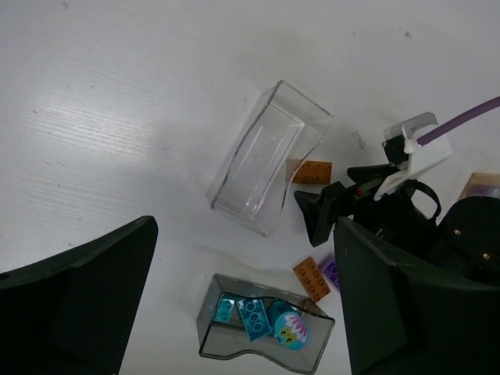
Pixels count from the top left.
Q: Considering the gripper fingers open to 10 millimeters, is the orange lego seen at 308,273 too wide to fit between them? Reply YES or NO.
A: YES
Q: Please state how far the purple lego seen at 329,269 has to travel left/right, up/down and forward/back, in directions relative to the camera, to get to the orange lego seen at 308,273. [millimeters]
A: left 29 millimeters / down 6 millimeters / forward 2 millimeters
